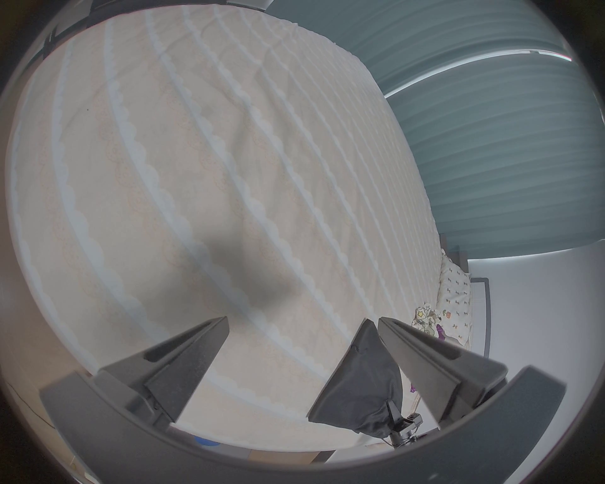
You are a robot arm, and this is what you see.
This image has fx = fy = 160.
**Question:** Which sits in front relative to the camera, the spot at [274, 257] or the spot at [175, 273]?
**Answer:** the spot at [175, 273]

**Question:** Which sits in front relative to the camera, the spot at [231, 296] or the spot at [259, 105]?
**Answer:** the spot at [231, 296]

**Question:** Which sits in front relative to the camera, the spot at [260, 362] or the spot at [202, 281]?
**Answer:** the spot at [202, 281]

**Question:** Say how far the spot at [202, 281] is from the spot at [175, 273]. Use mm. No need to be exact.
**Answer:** about 25 mm

